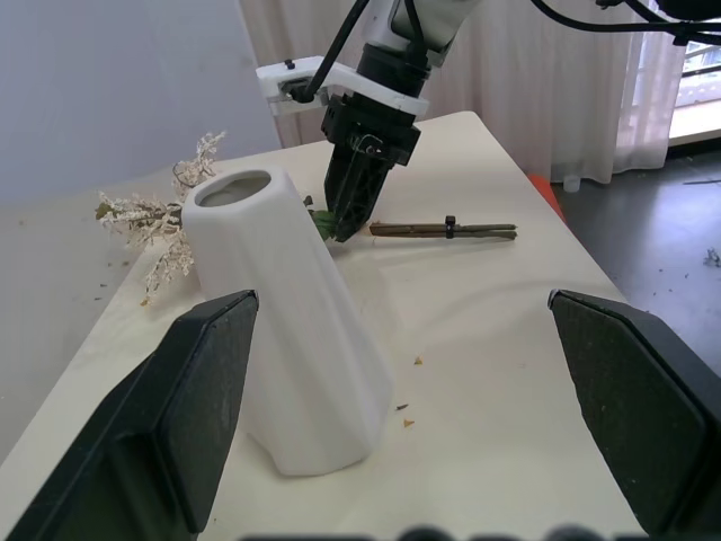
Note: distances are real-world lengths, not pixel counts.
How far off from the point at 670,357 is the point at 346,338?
14.1 cm

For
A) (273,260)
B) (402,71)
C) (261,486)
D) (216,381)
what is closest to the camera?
(216,381)

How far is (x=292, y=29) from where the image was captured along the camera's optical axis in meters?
1.216

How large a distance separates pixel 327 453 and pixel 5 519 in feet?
0.636

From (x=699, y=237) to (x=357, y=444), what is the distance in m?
1.581

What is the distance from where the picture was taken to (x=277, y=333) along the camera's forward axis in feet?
0.579

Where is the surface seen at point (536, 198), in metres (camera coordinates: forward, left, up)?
(0.400, -0.159, 0.066)

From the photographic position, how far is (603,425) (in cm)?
8.2

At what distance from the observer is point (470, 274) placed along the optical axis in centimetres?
33.2

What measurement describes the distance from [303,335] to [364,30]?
0.237 metres

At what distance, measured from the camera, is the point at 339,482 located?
22.2 centimetres

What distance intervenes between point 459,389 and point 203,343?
0.204 m

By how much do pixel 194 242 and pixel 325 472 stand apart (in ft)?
0.429

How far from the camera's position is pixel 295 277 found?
17.2 cm

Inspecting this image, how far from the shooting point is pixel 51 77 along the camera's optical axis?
2.818ft

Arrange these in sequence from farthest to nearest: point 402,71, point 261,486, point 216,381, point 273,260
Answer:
point 402,71
point 261,486
point 273,260
point 216,381

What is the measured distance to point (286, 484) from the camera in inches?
8.95

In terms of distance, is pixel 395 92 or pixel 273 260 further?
pixel 395 92

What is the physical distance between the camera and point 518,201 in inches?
15.85

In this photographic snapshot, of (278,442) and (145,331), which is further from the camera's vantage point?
(145,331)

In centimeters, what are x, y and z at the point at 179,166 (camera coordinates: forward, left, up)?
(38.6, 15.8, 9.2)

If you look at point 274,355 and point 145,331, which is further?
point 145,331

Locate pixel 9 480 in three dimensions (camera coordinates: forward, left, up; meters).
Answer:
(0.264, 0.212, -0.127)
